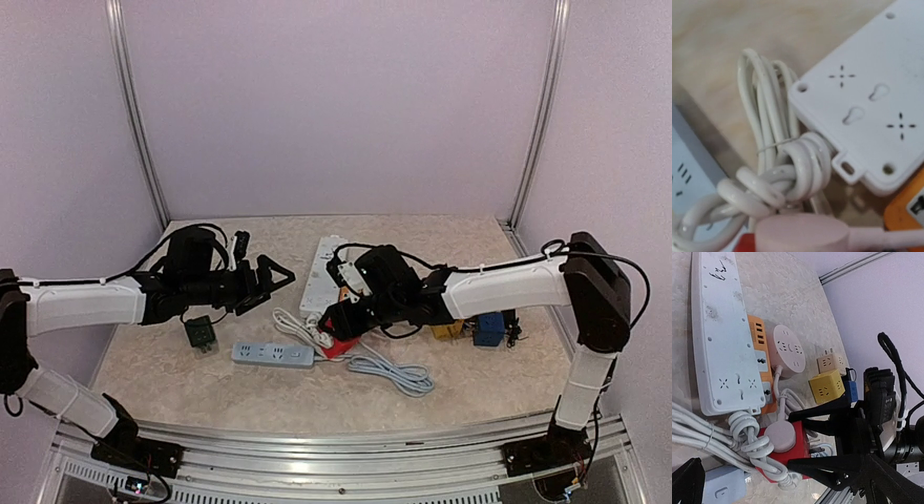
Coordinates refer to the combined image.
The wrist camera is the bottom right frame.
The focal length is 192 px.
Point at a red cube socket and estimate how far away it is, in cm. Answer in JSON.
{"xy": [796, 456], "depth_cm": 19.6}
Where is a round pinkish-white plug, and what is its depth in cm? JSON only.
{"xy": [780, 438], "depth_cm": 20.4}
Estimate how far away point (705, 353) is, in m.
0.199
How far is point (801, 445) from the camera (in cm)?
20.2
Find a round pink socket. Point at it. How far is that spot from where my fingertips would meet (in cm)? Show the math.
Where the fingertips would meet: at (782, 469), depth ≈ 9.4 cm
Round pink socket: at (786, 348), depth ≈ 34.6 cm
Ahead = object depth − fingertip depth = 34.6 − 9.4 = 25.2 cm
Right of the fingertips ≈ 1.0 cm
Down from the fingertips ≈ -9.7 cm
Straight-line distance = √(ahead² + right² + down²) = √(25.2² + 1.0² + (-9.7)²) = 27.0 cm
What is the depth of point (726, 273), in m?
0.265
